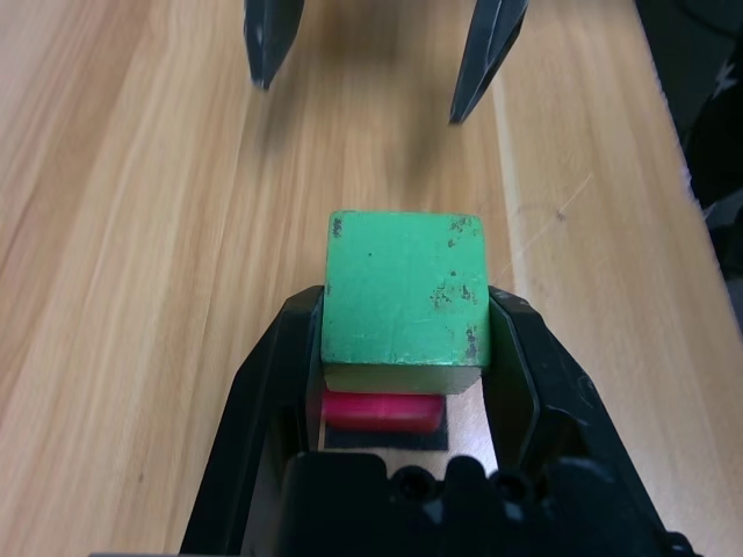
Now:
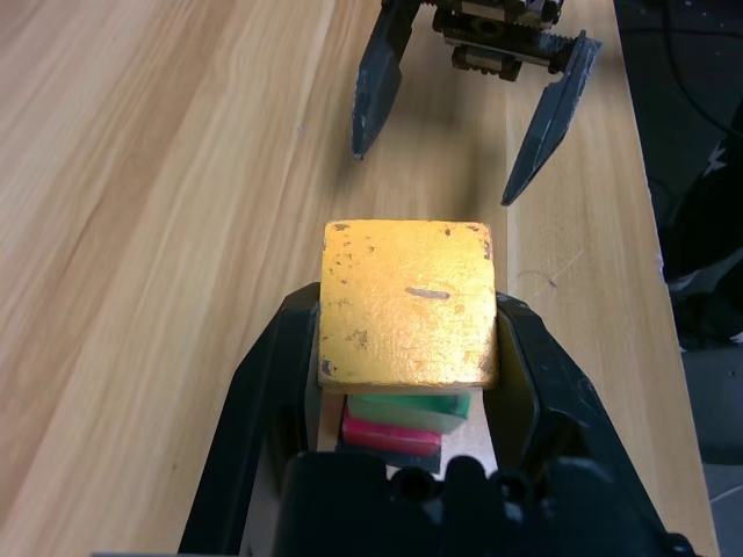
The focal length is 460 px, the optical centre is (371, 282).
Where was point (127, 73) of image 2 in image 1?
[54, 45]
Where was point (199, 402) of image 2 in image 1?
[163, 399]
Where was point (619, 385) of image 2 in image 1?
[651, 323]
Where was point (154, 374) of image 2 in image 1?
[110, 374]
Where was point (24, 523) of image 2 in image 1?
out of view
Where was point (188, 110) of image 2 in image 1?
[126, 77]
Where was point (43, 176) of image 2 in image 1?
out of view
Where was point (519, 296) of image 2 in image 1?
[522, 235]
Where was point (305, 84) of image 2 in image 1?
hidden
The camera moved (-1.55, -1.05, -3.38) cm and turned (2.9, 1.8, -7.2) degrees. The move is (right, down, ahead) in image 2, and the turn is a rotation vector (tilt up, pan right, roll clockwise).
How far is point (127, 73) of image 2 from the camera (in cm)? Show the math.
In image 1: (54, 45)
Lens distortion: small
Without the rotation = (54, 45) rotated by (-2.9, -1.8, 7.2) degrees = (72, 31)
Shift in x = 72 − 127 = -55 px
Pixels from centre = 72 − 371 = -299 px
Depth = (focal length × move right − pixels from centre × move ahead) ÷ shift = (460 × (-1.55) − (-299) × (-3.38)) ÷ (-55) = (-713 − 1010.62) ÷ (-55) = -1723.62 ÷ (-55) = 31.3 cm
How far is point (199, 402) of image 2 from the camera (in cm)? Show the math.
In image 1: (163, 399)
Lens distortion: small
Without the rotation = (163, 399) rotated by (-2.9, -1.8, 7.2) degrees = (128, 397)
Shift in x = 128 − 199 = -71 px
Pixels from centre = 128 − 371 = -243 px
Depth = (focal length × move right − pixels from centre × move ahead) ÷ shift = (460 × (-1.55) − (-243) × (-3.38)) ÷ (-71) = (-713 − 821.34) ÷ (-71) = -1534.34 ÷ (-71) = 21.6 cm
